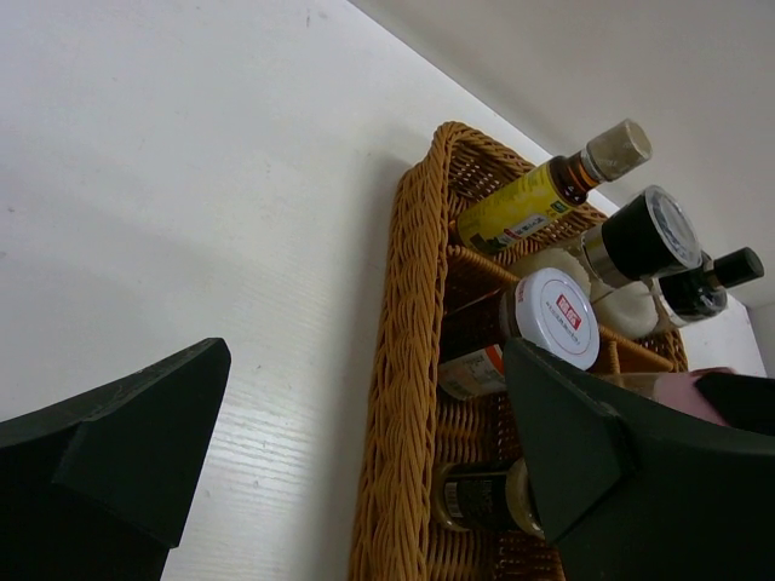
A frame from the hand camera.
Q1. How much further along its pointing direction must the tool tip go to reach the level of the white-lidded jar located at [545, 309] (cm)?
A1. Approximately 7.5 centimetres.

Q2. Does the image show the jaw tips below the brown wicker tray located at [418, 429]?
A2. No.

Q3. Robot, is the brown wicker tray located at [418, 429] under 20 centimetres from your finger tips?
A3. yes

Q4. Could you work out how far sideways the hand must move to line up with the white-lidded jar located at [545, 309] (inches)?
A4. About 3.8 inches right.

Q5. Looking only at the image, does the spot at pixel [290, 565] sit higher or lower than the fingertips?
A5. In the image, the spot at pixel [290, 565] appears lower than the fingertips.

